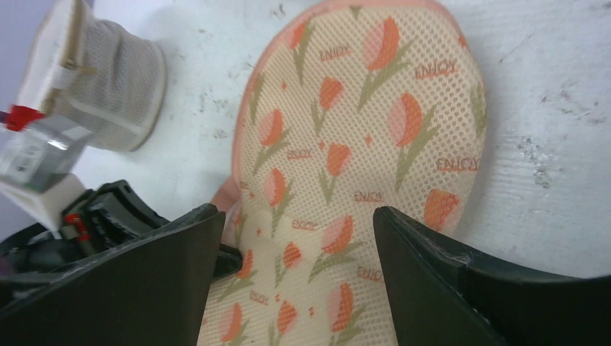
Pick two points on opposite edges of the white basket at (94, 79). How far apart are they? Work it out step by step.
True span ≈ 18.1 cm
Edge pixels: (33, 43), (158, 112)
Span in pixels = sqrt((158 - 33)^2 + (112 - 43)^2) = 143 px
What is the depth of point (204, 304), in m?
0.12
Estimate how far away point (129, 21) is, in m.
0.50
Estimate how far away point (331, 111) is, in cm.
21.1
